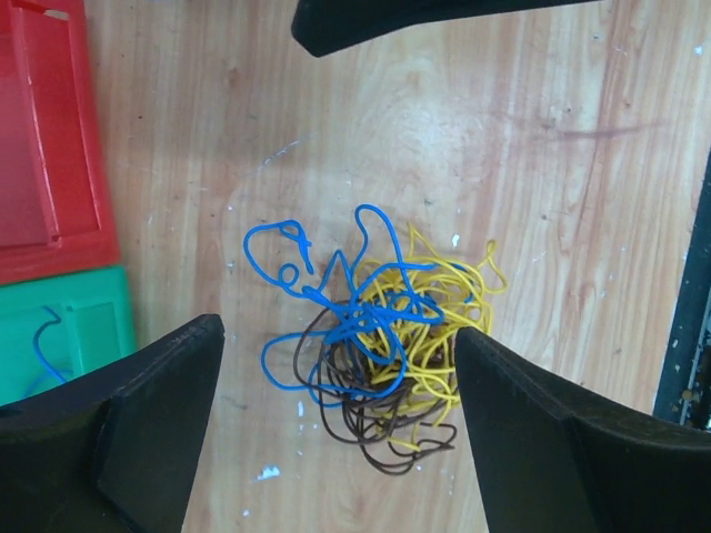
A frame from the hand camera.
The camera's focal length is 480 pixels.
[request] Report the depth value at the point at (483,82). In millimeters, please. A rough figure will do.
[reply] Roughly 250 millimeters.
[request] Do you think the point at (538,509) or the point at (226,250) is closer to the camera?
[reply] The point at (538,509).
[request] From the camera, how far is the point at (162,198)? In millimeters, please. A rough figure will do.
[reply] Roughly 239 millimeters.
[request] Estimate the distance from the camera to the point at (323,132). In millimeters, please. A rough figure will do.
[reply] Roughly 244 millimeters.
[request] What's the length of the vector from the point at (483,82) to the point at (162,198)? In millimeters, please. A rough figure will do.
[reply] Roughly 174 millimeters.
